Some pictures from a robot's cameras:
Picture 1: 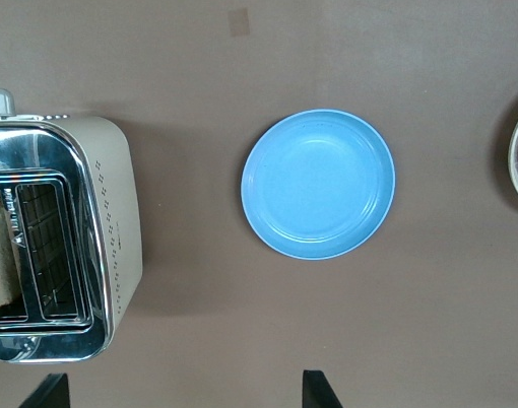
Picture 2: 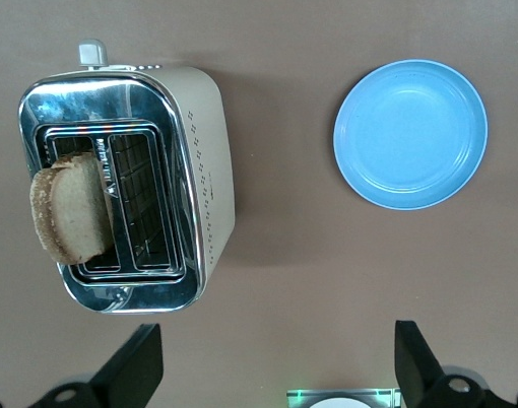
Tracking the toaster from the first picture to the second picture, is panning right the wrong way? no
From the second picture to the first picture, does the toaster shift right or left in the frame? left
